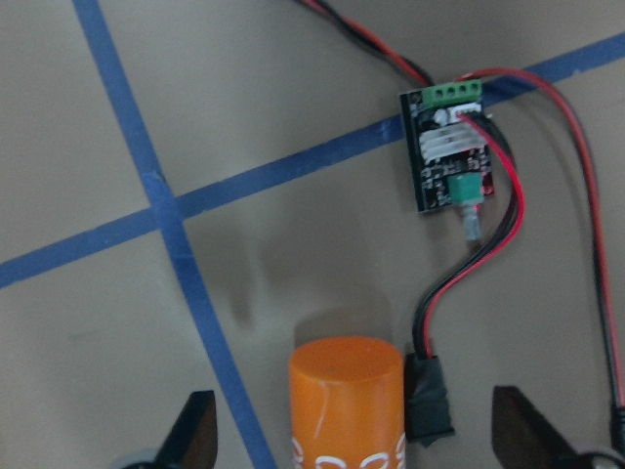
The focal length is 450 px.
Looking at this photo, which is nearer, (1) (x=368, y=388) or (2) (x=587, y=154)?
(1) (x=368, y=388)

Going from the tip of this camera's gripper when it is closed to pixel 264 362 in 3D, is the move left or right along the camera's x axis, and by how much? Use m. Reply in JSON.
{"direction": "left", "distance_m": 0.035}

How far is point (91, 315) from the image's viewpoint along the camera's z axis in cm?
19.7

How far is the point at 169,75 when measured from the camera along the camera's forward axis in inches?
7.30

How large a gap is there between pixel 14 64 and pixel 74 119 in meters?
0.032

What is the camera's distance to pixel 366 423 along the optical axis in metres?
0.165

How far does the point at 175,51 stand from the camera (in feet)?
0.605

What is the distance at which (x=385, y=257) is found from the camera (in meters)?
0.200

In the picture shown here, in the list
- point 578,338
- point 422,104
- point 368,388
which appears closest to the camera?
point 368,388

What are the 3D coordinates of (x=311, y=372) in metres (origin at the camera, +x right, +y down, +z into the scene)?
(-0.002, 0.051, 0.170)

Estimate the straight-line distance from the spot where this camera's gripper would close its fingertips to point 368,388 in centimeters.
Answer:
0.8

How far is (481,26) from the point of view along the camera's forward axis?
0.616 feet

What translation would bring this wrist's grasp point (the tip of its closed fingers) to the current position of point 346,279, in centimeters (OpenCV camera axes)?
(0.1, -3.8, 4.0)

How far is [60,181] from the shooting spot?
0.621ft

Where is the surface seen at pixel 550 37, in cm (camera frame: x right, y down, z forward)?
(9.9, -8.3, 18.9)

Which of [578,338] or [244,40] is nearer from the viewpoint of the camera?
[244,40]

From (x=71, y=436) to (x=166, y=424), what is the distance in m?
0.043

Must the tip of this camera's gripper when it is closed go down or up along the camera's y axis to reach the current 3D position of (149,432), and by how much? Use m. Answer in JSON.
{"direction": "down", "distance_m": 0.032}

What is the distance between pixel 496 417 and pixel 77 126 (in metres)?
0.191

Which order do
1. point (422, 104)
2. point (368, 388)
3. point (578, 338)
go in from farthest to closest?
point (578, 338) → point (422, 104) → point (368, 388)

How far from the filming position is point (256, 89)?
0.615 ft

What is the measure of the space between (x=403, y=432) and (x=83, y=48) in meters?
0.202

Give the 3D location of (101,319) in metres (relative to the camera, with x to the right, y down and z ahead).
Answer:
(-0.093, 0.037, 0.198)

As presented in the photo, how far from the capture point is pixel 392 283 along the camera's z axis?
0.661 feet

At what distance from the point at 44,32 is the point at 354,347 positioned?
18.0 centimetres

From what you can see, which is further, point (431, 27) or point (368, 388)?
point (431, 27)

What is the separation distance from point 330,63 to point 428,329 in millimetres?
123
